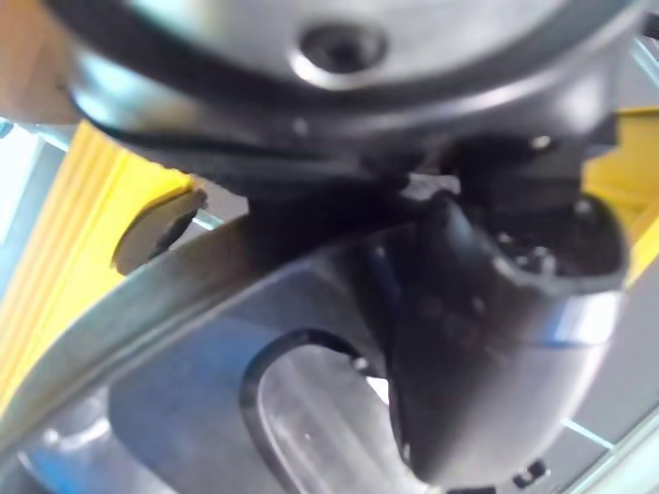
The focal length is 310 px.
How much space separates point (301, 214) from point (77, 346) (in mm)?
57

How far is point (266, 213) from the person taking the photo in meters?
0.07

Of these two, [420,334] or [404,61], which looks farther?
[420,334]

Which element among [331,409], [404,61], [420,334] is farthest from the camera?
[331,409]

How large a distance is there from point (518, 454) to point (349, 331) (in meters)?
0.04

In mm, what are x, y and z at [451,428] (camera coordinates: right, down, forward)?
(22, 34, 64)

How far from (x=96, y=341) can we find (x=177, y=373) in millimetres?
18

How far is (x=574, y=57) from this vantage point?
0.04m

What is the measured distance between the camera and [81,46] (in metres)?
0.04

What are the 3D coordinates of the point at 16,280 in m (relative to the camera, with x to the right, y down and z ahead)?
(-0.367, 0.018, 0.341)

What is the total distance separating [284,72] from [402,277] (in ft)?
0.14

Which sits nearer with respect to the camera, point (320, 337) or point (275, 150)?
point (275, 150)

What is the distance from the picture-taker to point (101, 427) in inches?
2.68

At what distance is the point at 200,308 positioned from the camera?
65mm

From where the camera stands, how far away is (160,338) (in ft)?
0.21

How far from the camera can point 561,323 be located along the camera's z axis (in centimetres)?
4.5

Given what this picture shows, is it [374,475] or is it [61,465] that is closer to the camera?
[61,465]

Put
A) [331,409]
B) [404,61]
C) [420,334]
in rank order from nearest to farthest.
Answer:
1. [404,61]
2. [420,334]
3. [331,409]

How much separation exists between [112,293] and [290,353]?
0.04 meters

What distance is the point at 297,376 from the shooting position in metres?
0.08

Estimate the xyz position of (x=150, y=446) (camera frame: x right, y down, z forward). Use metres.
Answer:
(-0.046, 0.044, 0.074)

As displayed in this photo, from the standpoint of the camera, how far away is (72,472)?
0.225 feet
